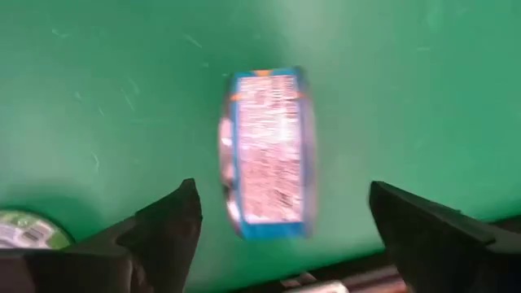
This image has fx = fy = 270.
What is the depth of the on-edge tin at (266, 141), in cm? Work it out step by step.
Real span ~ 7.0 cm
Edges: (264, 70), (269, 238)
Span in pixels = sqrt((269 - 264)**2 + (238 - 70)**2) = 168 px
Distance = focal length * real span / span in pixels = 270 * 7.0 / 168 = 11.2 cm
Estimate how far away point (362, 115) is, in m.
0.177
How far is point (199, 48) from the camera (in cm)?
16.3
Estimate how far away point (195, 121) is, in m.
0.179
